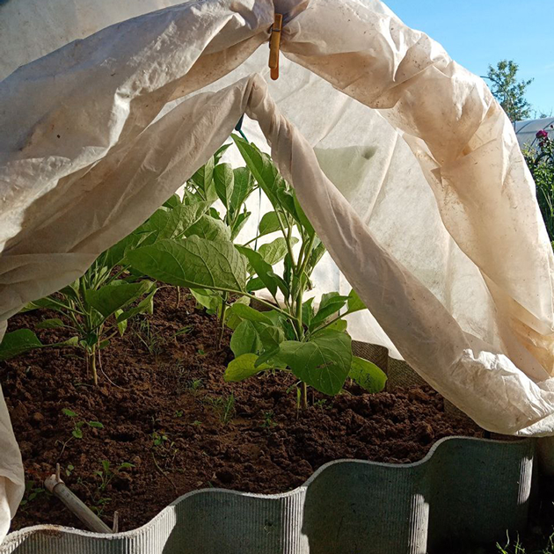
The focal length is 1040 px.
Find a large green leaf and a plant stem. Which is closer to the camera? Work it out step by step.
Large green leaf: pixel (193, 263), depth ≈ 132.4 cm
Plant stem: pixel (222, 321), depth ≈ 170.0 cm
Depths: 132.4 < 170.0
Closer: large green leaf
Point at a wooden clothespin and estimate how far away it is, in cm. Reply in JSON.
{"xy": [275, 46], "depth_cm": 114.7}
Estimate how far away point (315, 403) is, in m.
1.51
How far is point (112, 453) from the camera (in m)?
1.36
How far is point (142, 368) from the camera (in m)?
1.60
